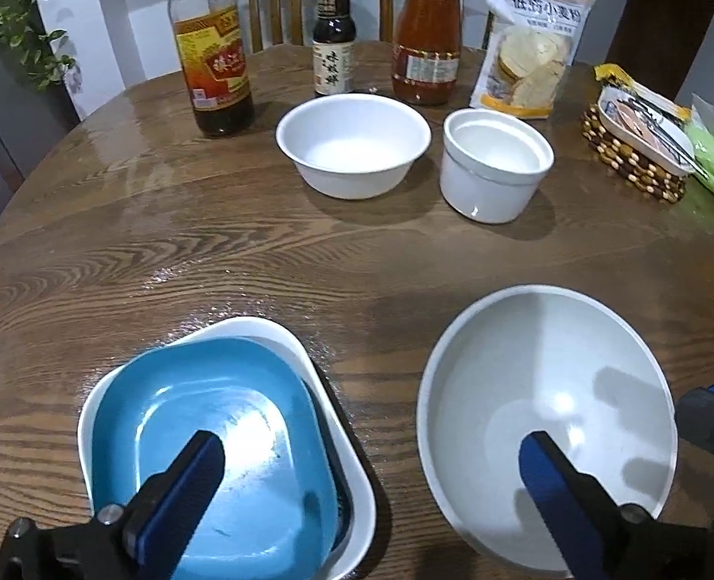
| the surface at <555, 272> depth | 10in |
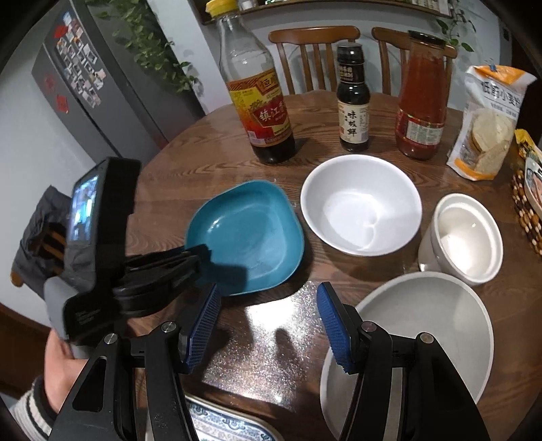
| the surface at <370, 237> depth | 8in |
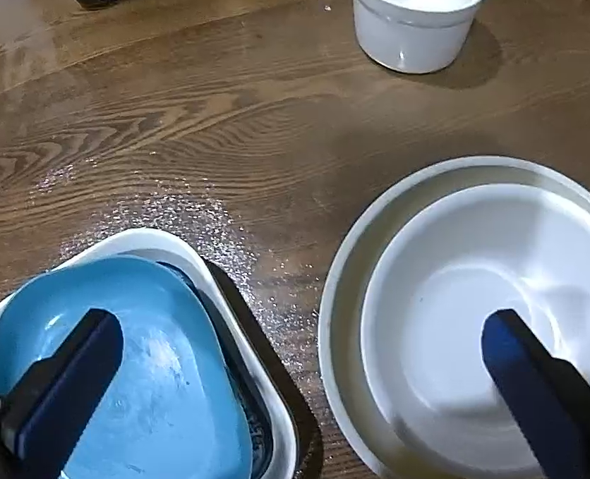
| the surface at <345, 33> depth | 11in |
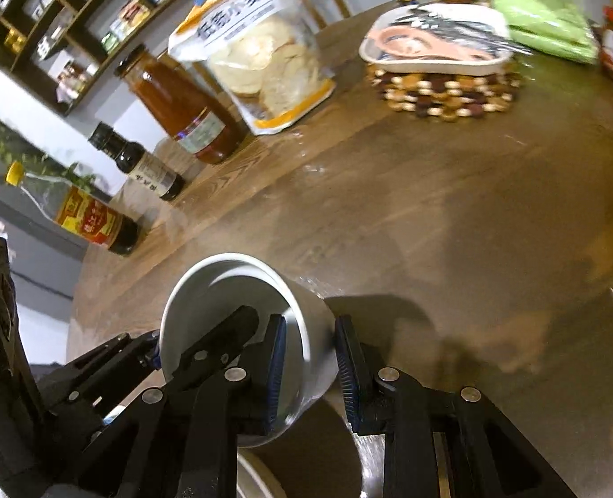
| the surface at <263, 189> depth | 10in |
